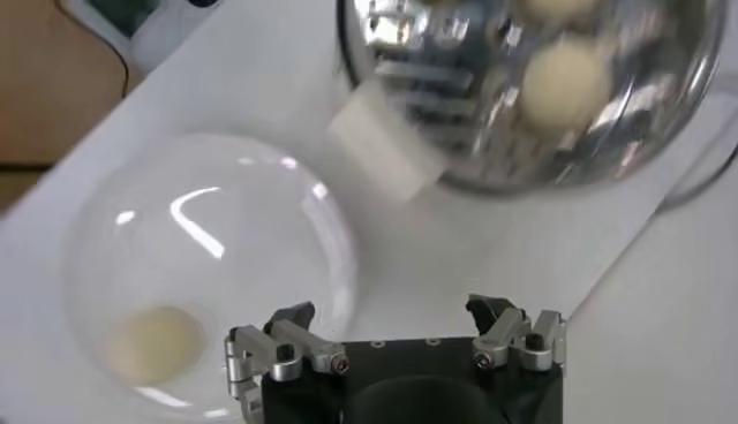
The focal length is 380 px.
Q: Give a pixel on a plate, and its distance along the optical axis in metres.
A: column 220, row 232, 0.438 metres
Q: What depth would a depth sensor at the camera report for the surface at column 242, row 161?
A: 0.426 metres
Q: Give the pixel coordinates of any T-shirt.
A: not found
